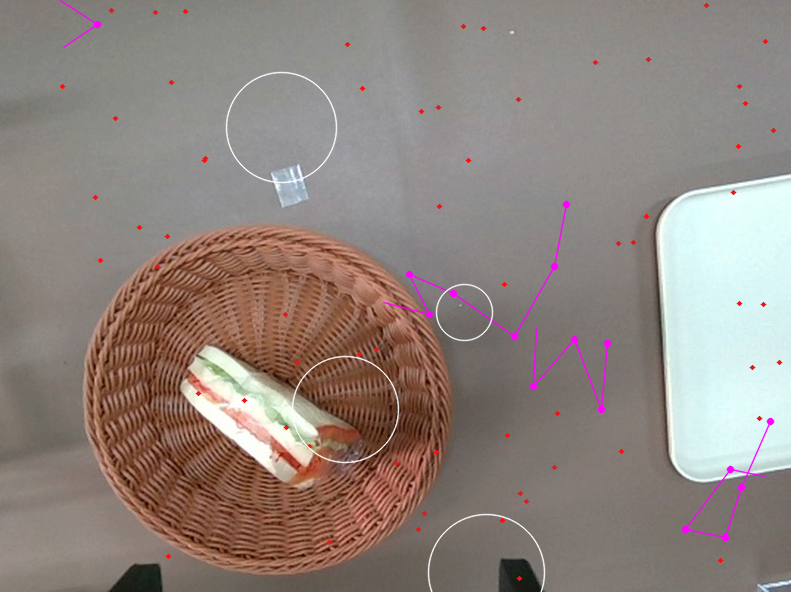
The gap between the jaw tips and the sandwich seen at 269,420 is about 0.255 m.
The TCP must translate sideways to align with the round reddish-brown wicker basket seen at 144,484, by 0.179 m to the left.
